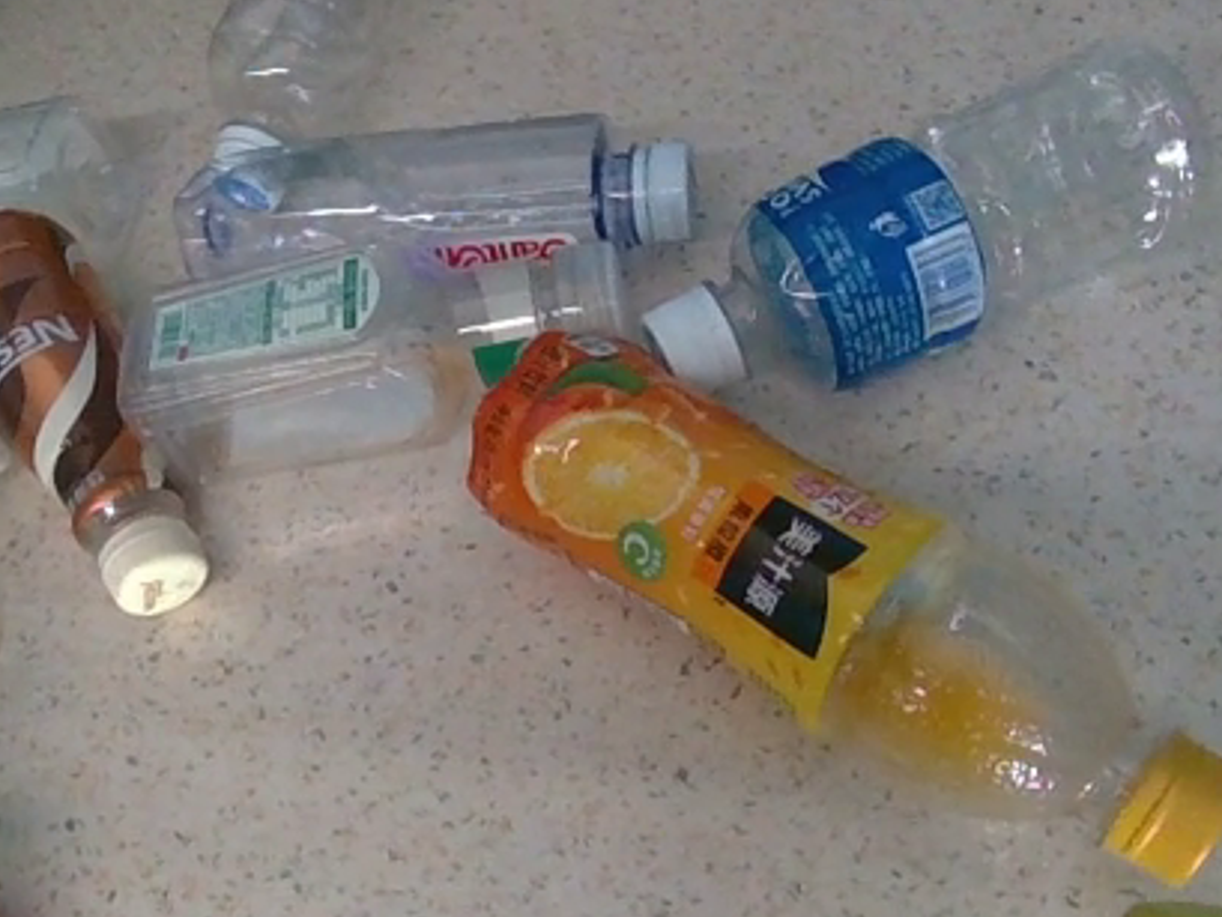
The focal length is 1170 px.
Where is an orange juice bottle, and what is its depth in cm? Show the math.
Location: (906, 640)
Edges: (798, 718), (913, 512)
Span in pixels = √((913 − 798)² + (718 − 512)²) = 236 px
True span ≈ 5.6 cm
Distance = focal length × true span ÷ span in pixels = 1170 × 5.6 ÷ 236 = 27.8 cm
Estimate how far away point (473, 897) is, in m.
0.317
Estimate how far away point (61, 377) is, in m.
0.390
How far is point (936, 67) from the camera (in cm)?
42.7
